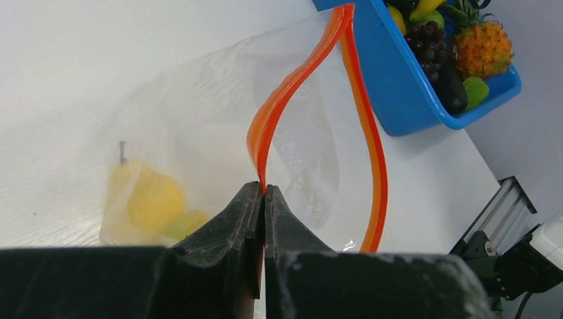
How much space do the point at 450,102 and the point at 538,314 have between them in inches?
16.57

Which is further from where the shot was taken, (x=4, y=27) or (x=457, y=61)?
(x=457, y=61)

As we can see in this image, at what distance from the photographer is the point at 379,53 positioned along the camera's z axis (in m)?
0.519

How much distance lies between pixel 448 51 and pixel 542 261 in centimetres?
38.2

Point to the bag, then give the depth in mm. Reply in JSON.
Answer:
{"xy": [193, 114], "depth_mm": 414}

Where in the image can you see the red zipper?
(290, 94)

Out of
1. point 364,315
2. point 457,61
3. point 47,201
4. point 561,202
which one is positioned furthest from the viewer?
point 561,202

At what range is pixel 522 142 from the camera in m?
0.714

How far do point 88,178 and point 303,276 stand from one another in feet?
1.215

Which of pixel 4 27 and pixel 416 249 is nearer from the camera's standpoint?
pixel 4 27

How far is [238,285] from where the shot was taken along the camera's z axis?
7.2cm

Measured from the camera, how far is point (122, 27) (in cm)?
41.1

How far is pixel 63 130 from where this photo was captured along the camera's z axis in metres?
0.343

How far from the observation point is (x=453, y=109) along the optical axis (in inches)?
21.50

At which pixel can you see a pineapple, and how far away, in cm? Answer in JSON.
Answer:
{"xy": [482, 45], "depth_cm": 57.9}

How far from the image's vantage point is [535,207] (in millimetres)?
748

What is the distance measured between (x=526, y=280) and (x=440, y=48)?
396 millimetres

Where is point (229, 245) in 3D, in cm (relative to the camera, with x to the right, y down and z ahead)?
(-1.3, 2.1, 8.0)

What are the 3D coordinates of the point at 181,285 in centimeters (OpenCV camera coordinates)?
(-1.2, 1.6, 4.1)

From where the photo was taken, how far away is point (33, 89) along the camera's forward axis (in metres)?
0.341
